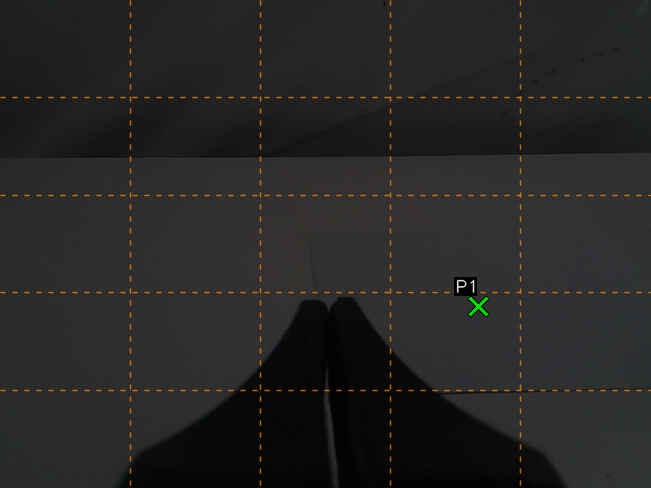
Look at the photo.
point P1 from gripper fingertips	371 mm
